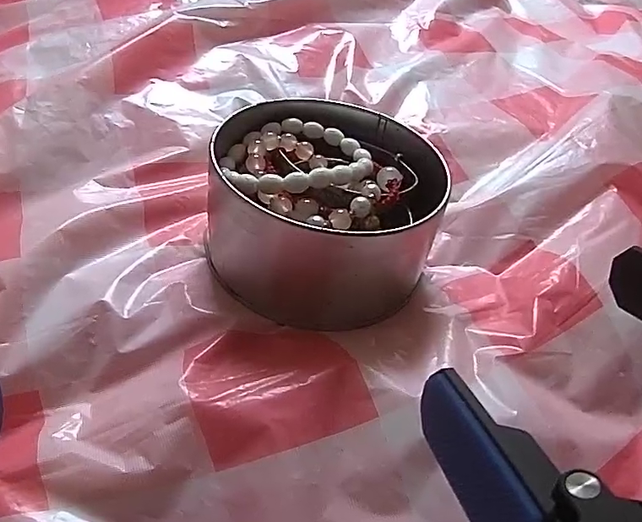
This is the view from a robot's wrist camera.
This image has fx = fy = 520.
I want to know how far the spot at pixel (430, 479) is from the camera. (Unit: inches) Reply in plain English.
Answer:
The depth of the spot at pixel (430, 479) is 6.2in.
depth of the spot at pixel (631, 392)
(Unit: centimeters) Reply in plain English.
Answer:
The camera is separated from the spot at pixel (631, 392) by 18.3cm.
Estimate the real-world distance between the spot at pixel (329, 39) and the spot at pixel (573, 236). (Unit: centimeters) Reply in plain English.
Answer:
The real-world distance between the spot at pixel (329, 39) and the spot at pixel (573, 236) is approximately 21.3cm.
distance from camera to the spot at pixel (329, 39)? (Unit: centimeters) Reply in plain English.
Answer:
The spot at pixel (329, 39) sits 33.6cm from the camera.
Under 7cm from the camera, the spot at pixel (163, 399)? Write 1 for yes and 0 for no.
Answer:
0
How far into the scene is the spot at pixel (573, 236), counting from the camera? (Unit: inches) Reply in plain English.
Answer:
The spot at pixel (573, 236) appears at a camera distance of 8.6in.
